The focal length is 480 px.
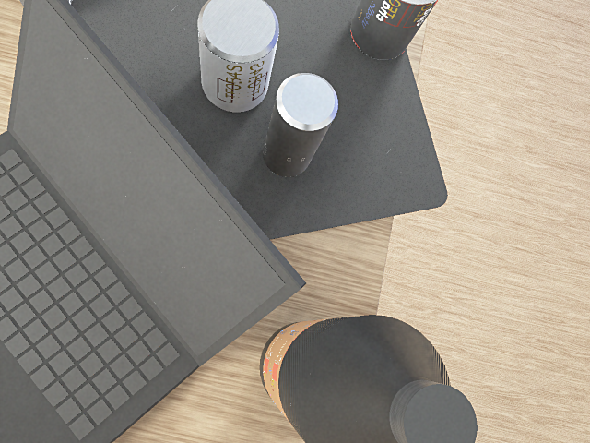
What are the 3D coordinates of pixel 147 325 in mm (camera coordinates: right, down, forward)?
(-141, 99, 457)

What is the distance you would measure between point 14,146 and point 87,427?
11.00 inches

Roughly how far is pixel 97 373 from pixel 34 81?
265 millimetres

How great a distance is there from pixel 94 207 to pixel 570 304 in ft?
4.99

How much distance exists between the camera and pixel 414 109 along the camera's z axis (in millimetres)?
567

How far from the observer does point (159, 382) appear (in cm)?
44.8

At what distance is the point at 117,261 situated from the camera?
0.46 metres

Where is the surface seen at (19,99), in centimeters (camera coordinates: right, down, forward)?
(-25.1, -11.1, 43.6)

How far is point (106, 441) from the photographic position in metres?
0.43

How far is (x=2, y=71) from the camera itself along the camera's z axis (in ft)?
1.65

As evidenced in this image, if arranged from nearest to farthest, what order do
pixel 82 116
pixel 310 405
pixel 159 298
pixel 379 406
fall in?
pixel 379 406
pixel 310 405
pixel 82 116
pixel 159 298

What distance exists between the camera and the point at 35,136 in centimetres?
44.9

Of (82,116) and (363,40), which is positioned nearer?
(82,116)

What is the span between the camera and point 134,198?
0.40m

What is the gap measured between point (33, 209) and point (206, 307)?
20.7 cm

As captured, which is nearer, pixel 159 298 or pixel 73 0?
pixel 159 298

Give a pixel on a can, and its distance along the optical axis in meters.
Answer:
(237, 52), 0.426 meters

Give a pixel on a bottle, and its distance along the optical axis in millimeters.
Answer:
(364, 383), 219 millimeters

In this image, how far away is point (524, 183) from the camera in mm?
1576

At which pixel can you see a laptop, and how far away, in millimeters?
(111, 245), 455 millimeters
